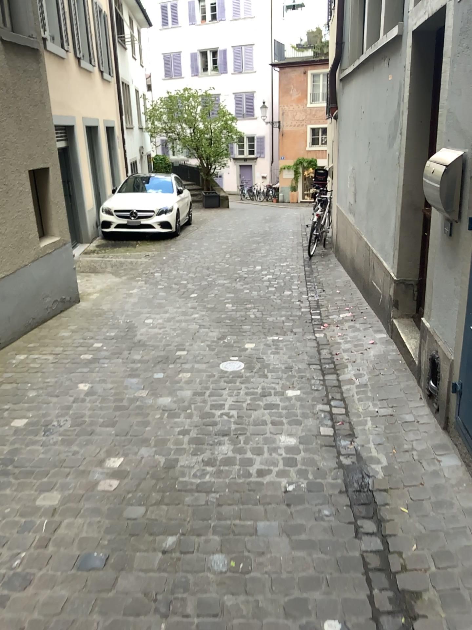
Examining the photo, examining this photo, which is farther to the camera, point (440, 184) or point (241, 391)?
point (241, 391)

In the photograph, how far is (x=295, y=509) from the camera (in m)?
2.37

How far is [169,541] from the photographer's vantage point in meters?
2.19

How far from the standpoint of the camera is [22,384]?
375 centimetres

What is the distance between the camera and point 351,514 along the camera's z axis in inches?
91.3

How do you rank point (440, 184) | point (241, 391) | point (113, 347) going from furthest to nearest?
point (113, 347) → point (241, 391) → point (440, 184)

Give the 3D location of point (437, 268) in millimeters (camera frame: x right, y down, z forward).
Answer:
(1175, -231, 3047)

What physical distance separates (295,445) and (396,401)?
79 cm

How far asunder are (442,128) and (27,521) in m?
2.81

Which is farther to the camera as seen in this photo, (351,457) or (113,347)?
(113,347)

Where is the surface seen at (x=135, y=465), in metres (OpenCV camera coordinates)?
(-0.52, 0.82, 2.75)

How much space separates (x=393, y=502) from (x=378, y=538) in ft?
0.82

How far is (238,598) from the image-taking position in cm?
190

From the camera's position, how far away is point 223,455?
283 cm

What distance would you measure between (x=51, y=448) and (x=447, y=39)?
3.01 meters

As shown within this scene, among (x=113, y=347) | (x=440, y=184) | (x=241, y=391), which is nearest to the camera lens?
(x=440, y=184)

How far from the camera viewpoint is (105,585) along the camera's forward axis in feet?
6.46

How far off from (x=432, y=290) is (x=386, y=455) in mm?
1033

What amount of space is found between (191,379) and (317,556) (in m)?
1.87

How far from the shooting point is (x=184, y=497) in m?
2.48

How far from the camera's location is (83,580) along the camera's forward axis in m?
1.99

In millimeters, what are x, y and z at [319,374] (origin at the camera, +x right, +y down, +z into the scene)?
(617, 481, 3830)
